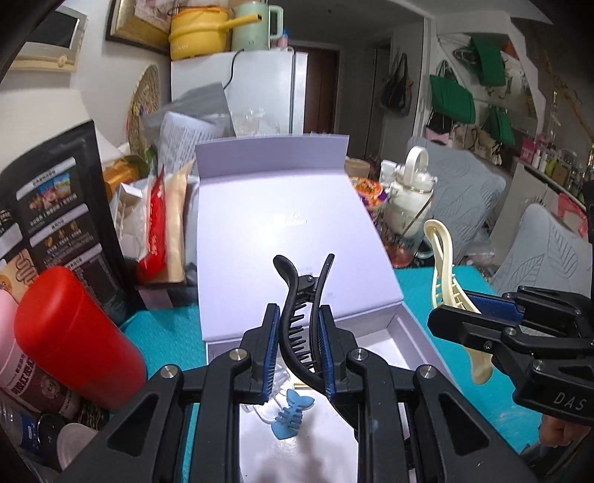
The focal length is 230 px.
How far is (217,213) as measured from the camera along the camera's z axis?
0.267 metres

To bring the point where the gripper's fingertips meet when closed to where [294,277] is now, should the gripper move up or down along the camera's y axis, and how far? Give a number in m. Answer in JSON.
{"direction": "up", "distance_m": 0.021}

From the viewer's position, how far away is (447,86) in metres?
1.054

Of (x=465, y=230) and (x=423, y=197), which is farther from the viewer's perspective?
(x=465, y=230)

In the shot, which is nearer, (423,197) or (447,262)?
(447,262)

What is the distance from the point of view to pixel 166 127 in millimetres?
331

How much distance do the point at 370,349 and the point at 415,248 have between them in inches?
8.14

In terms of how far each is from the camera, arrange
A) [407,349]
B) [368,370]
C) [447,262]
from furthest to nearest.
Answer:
[407,349], [447,262], [368,370]

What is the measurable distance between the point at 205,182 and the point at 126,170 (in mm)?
226

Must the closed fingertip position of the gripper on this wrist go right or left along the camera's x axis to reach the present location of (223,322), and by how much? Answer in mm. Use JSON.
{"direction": "left", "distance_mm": 69}

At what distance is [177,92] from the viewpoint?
598 mm

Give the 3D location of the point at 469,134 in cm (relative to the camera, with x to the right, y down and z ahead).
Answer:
(163.4, -109.9, 145.7)

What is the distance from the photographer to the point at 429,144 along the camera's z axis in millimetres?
675

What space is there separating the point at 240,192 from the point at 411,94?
1.984 metres

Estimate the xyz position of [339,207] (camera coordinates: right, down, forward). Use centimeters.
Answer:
(5.8, -5.8, 29.7)

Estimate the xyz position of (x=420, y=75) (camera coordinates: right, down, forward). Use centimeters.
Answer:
(97.5, -136.9, 117.3)

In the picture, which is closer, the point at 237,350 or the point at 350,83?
the point at 237,350

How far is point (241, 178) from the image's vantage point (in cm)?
30.3

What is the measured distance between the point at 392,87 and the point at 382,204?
6.454 feet

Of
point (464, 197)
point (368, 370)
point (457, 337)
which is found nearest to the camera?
point (368, 370)

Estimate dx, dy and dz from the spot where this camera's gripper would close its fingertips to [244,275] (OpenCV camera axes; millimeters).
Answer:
(-53, -10, 100)

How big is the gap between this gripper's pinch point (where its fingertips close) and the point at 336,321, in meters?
0.106

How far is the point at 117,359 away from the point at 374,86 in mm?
3188

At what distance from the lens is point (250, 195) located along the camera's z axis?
0.288 meters

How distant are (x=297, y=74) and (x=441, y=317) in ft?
2.886

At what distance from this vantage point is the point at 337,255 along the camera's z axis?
25.8cm

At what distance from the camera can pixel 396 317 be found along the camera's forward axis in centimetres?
25.0
